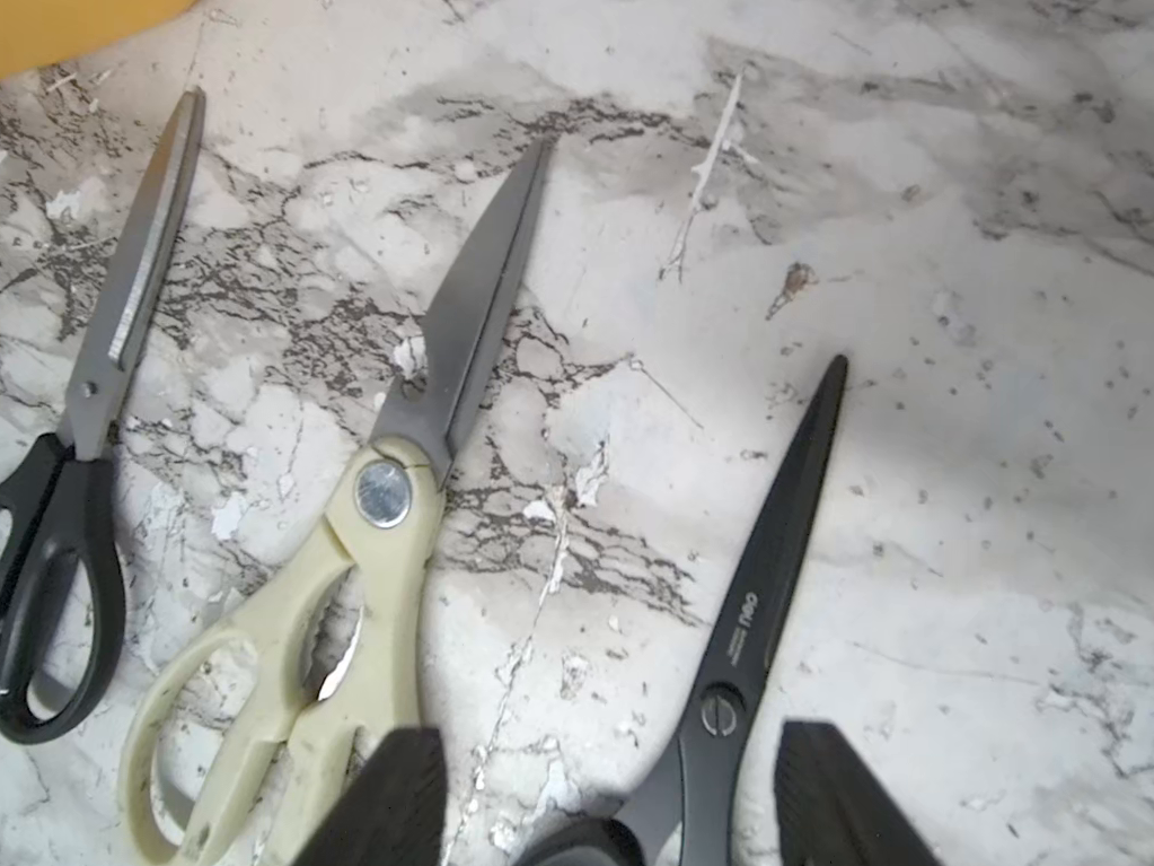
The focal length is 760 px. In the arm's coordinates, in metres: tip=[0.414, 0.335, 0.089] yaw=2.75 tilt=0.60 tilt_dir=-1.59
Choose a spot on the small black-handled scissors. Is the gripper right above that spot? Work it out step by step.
Small black-handled scissors: at (601, 850)
Where the gripper would land: (669, 627)
Gap right in the image ≈ -0.014 m
Gap up in the image ≈ -0.042 m
Image right, in the arm's axes = (cos(yaw), sin(yaw)) = (cos(2.75), sin(2.75)) = (-0.924, 0.382)
Image up, in the arm's axes = (-sin(yaw), cos(yaw)) = (-0.382, -0.924)
Move = gap right × image right + gap up × image up = -0.014 × (-0.924, 0.382) + (-0.042) × (-0.382, -0.924) = (0.029, 0.033) m
Goal = tip + move = (0.414, 0.335) + (0.029, 0.033) = (0.443, 0.368) m
Distance to move = √(0.029² + 0.033²) = 0.044 m
Lined up (within 0.02 m)? 0.044 ≥ 0.02, so no
